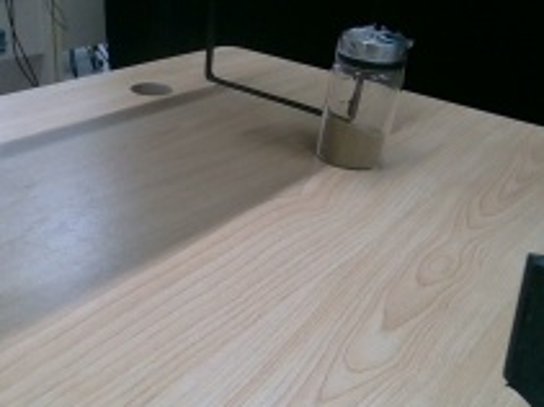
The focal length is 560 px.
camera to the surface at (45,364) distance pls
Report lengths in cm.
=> The surface at (45,364) lies at roughly 26.8 cm from the camera.
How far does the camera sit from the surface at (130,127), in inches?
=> The distance from the camera to the surface at (130,127) is 22.3 in.
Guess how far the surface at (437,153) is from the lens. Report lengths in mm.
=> The distance from the camera to the surface at (437,153) is 601 mm.
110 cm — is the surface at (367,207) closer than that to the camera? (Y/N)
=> Y
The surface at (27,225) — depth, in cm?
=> The range from the camera to the surface at (27,225) is 38.1 cm.
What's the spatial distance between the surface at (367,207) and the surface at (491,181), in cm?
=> A straight line from the surface at (367,207) to the surface at (491,181) would be 14.4 cm long.
